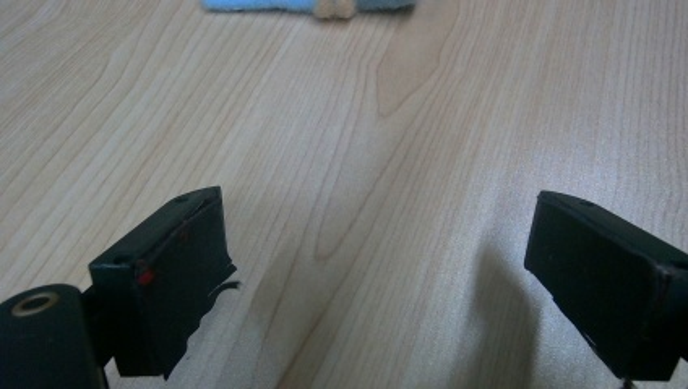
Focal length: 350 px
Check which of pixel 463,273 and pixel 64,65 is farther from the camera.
Pixel 64,65
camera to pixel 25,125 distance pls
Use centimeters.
About 14.9cm
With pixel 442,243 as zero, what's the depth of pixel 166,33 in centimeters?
About 5.5cm
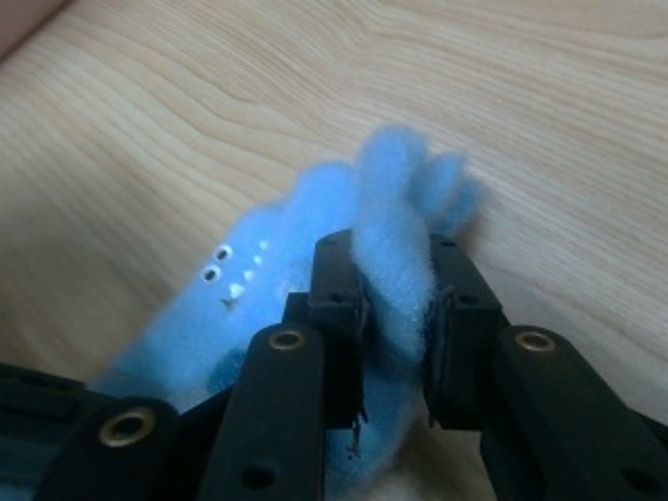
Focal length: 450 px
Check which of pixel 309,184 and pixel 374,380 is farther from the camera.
Pixel 309,184
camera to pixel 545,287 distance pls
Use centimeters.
About 11.7cm
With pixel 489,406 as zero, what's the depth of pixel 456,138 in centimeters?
About 7.3cm
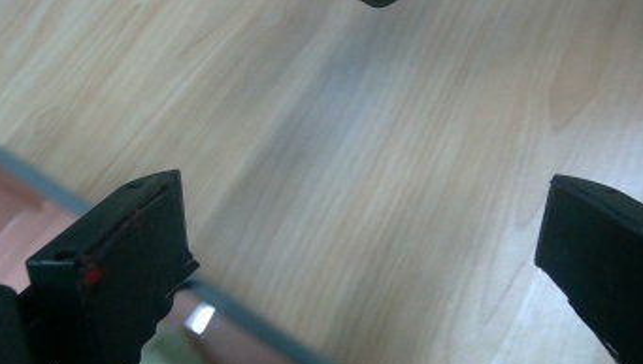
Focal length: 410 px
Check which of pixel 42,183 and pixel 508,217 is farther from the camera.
Pixel 42,183
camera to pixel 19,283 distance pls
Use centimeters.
About 21.5cm
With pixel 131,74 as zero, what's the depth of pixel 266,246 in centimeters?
About -5.4cm
